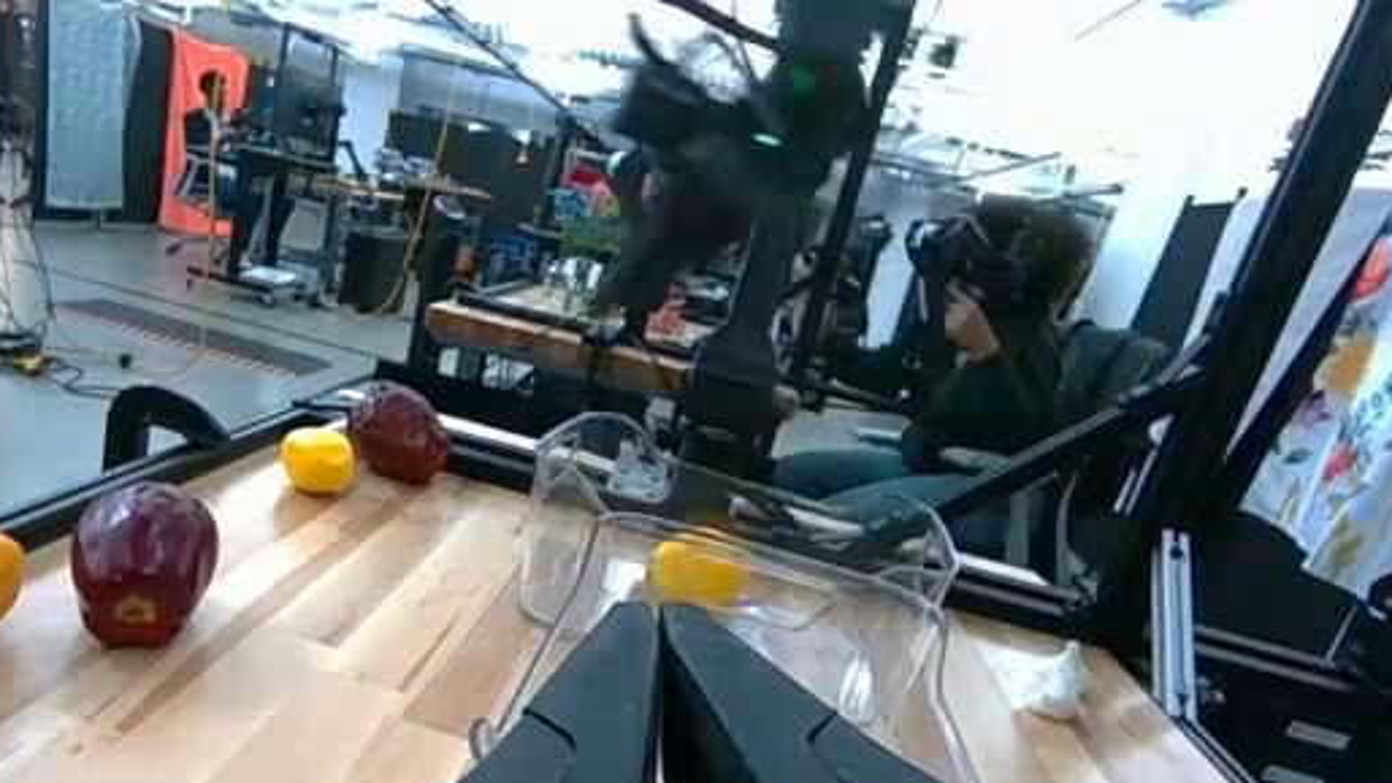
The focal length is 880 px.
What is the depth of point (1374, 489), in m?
2.517
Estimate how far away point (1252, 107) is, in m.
3.886
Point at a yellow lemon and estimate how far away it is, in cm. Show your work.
Position in the image: (315, 448)
Edge pixels: (283, 461), (353, 461)
Size in pixels = 353 - 283 = 70 px
Physical size: about 5.1 cm
Distance = focal length * physical size / size in pixels = 880 * 5.1 / 70 = 64.1 cm
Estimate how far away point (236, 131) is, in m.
4.670
